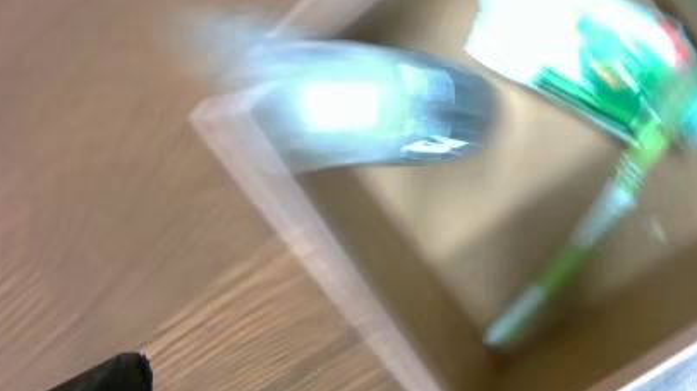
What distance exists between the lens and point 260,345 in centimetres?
36.6

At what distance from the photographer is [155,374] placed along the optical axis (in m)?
0.397

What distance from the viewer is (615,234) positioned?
0.917 ft

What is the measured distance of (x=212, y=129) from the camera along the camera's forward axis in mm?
352

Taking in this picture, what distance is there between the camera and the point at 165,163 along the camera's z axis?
1.202 feet

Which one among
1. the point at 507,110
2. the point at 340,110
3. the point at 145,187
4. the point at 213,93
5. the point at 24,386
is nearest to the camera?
the point at 340,110

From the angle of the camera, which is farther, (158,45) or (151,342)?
(151,342)

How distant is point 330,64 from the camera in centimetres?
18.3

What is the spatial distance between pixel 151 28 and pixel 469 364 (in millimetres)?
269

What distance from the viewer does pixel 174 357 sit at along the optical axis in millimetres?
389

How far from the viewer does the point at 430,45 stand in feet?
0.973

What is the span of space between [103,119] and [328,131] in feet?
0.796

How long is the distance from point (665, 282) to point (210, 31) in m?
0.285

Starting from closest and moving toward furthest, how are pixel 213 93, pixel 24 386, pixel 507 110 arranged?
pixel 507 110
pixel 213 93
pixel 24 386

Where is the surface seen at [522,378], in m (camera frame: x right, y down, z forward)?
(0.085, 0.089, 0.264)

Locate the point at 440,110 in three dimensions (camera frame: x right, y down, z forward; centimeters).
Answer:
(3.3, -3.1, 19.8)

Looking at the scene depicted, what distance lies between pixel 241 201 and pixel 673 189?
0.247 meters

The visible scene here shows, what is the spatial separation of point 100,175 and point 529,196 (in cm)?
27.2

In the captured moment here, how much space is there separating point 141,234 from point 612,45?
0.995 ft

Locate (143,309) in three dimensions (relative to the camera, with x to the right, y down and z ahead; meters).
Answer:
(-0.133, 0.075, 0.391)

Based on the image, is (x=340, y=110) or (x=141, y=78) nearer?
(x=340, y=110)

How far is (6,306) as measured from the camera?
1.411 feet

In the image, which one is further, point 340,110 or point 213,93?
point 213,93
